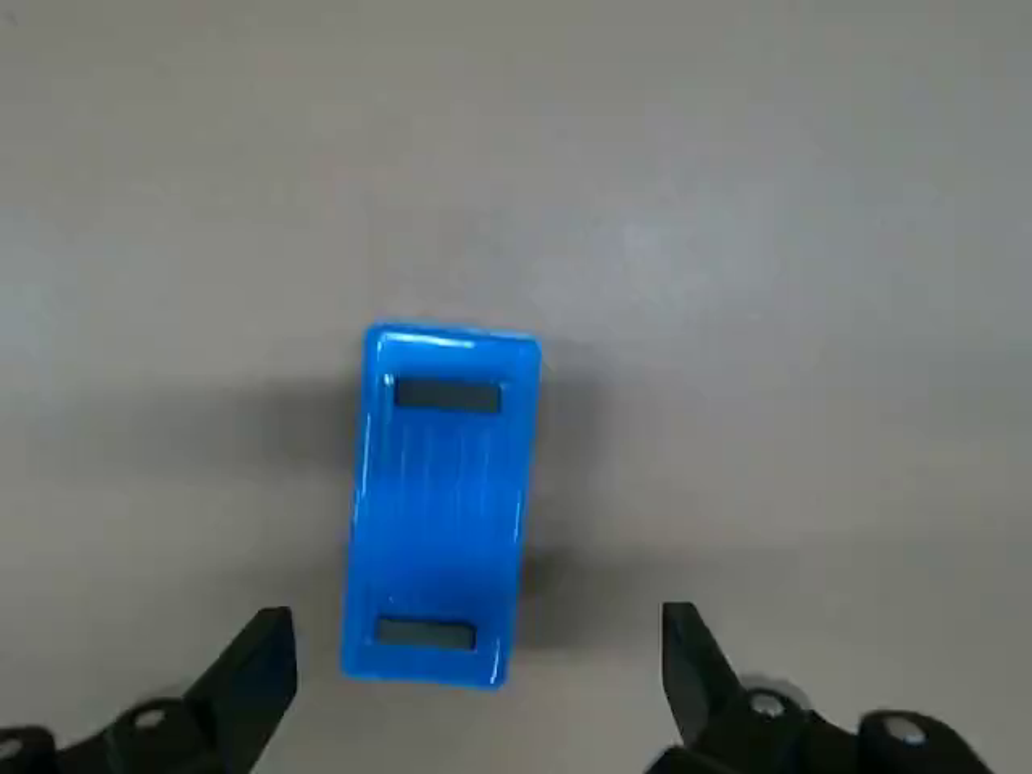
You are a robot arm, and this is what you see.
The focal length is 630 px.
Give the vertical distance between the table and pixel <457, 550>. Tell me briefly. Pixel <457, 550> is 0.034 meters above the table.
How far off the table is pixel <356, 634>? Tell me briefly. Measured up from the table, pixel <356, 634> is at 0.034 meters.
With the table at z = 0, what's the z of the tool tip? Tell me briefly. The fingertips are 0.063 meters off the table.
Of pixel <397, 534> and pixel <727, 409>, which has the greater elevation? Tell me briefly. The one that's higher is pixel <397, 534>.
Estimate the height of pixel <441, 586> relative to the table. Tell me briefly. Pixel <441, 586> is 0.034 meters above the table.
